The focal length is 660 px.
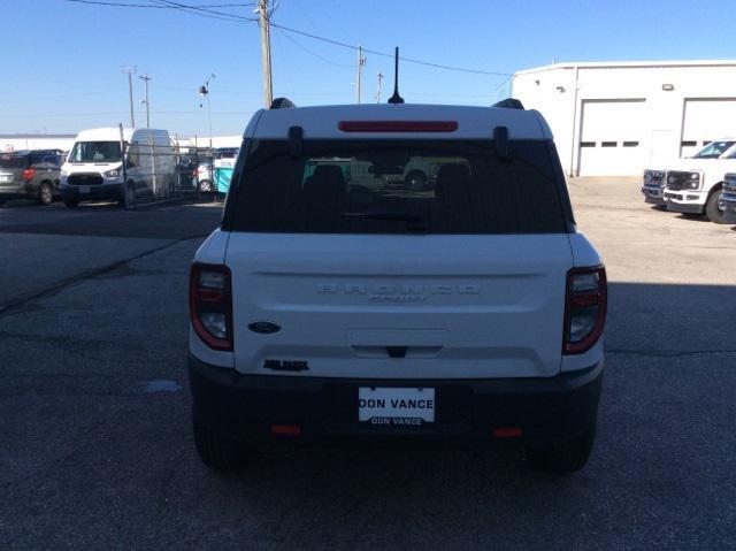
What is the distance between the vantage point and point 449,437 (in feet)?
9.31

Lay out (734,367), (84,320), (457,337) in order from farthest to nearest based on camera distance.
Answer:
1. (84,320)
2. (734,367)
3. (457,337)

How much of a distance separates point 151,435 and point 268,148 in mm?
2108

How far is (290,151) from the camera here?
9.77ft

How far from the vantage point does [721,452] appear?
154 inches

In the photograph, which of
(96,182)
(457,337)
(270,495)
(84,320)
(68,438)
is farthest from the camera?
(96,182)

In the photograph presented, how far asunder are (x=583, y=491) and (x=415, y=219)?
1744 millimetres

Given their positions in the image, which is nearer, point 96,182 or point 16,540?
point 16,540

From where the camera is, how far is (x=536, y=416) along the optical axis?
9.29 feet

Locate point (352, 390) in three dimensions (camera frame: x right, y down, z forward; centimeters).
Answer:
(-7, 49, 282)

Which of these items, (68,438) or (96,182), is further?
(96,182)

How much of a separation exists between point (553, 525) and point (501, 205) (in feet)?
5.00

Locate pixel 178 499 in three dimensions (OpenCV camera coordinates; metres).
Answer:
(-0.95, 1.13, 3.33)

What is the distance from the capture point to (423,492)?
3420mm

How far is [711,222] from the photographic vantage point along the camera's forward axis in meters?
17.1

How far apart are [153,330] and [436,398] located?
4332 millimetres

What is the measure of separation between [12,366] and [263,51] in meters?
21.7

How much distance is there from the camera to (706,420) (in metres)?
4.38

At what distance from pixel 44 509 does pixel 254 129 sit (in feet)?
6.93

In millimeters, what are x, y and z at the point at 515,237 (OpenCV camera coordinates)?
(630, -162, 2826)

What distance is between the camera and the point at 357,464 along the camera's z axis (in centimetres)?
372

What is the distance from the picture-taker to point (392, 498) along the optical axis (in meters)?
3.37
